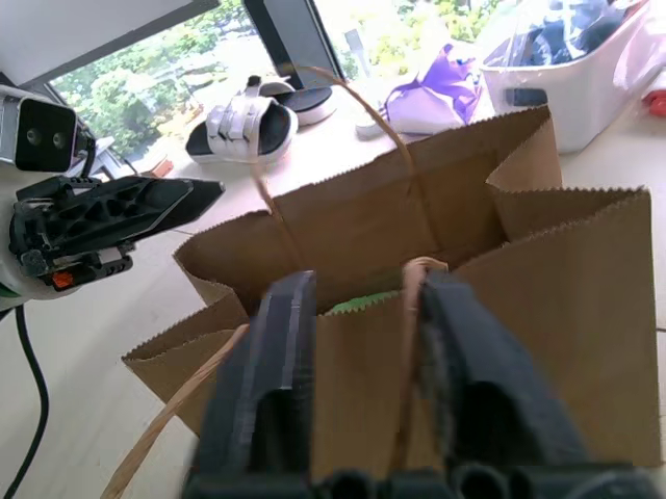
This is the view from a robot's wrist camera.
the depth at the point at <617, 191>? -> The point at <617, 191> sits about 11.7 cm away.
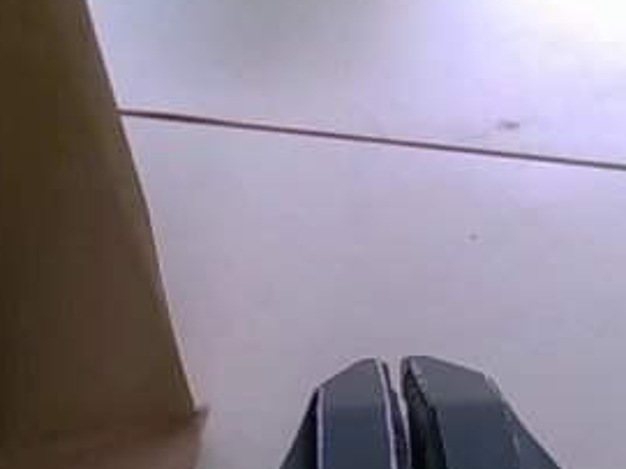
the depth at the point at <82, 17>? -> The point at <82, 17> sits about 13.8 cm away.
